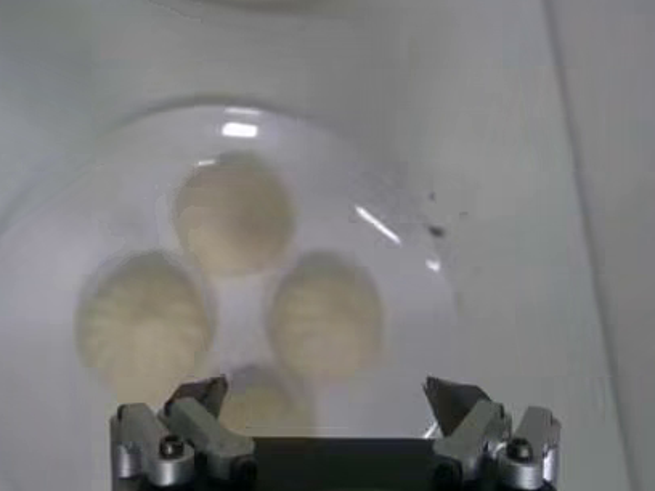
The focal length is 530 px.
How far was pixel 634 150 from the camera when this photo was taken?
444 millimetres

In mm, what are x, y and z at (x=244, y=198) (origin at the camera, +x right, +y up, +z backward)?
(-58, 33, -364)

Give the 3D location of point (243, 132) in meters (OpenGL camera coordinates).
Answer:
(-0.059, 0.079, -0.369)

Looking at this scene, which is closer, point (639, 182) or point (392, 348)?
point (392, 348)

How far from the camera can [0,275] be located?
1.039 ft

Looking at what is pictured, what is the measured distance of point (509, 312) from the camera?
0.405m

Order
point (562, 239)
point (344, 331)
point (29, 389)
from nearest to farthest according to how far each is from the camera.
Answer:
point (29, 389) < point (344, 331) < point (562, 239)

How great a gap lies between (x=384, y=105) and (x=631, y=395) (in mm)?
303

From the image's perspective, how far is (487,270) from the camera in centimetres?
40.7

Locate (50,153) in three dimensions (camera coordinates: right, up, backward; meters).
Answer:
(-0.184, 0.061, -0.341)

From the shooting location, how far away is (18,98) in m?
0.343

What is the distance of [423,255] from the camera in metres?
0.388

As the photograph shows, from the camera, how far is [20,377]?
30.7 cm

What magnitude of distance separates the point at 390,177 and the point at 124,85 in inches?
7.91

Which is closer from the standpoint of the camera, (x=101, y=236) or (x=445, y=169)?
(x=101, y=236)

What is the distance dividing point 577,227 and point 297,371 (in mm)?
261

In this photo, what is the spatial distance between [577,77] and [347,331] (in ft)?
1.003

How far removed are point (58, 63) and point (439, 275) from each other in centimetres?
30.6

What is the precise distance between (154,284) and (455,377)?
0.220 metres

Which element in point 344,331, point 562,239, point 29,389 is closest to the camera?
point 29,389

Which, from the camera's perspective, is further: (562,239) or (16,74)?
(562,239)

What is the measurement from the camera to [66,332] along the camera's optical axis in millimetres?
318

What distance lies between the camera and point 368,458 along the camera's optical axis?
0.501 ft
